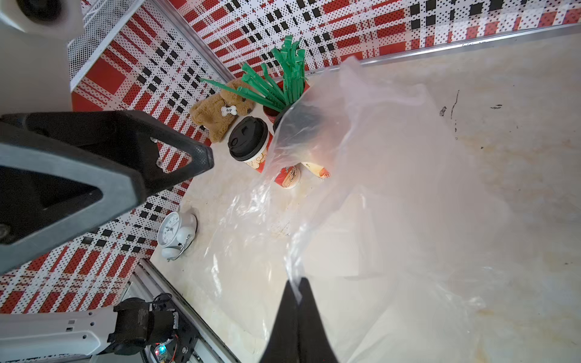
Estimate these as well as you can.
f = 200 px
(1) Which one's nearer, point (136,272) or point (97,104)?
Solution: Point (97,104).
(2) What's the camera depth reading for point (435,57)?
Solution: About 459 millimeters.
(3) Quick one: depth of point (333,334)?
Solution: About 335 millimeters.
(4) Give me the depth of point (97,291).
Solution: About 636 millimeters.
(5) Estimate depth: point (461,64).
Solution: About 422 millimeters.
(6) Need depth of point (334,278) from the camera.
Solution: About 373 millimeters.
